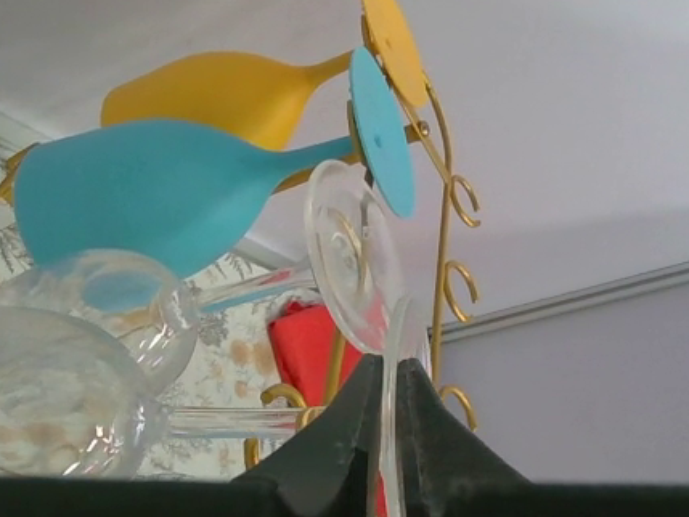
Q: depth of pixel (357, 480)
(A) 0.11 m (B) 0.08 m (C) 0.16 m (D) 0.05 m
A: B
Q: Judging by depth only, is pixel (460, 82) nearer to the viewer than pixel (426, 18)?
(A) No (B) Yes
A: A
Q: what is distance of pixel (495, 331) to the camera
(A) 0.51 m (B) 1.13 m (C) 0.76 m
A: B
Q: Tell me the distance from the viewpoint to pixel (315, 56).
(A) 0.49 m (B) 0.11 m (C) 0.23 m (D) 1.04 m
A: A
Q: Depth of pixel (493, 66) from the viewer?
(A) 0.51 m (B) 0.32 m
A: A
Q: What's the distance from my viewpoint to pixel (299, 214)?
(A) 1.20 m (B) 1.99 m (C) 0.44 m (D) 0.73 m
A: D
